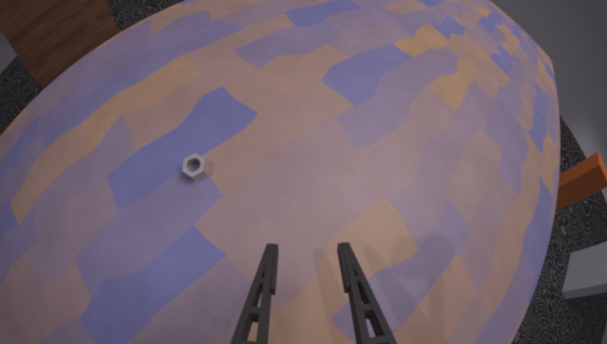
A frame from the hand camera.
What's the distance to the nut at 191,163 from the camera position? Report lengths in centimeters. 19.2 cm
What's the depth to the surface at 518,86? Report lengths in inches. 14.0 in
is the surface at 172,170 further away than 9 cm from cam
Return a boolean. true
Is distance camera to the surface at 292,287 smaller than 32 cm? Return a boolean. true
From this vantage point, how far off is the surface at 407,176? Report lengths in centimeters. 21.9 cm
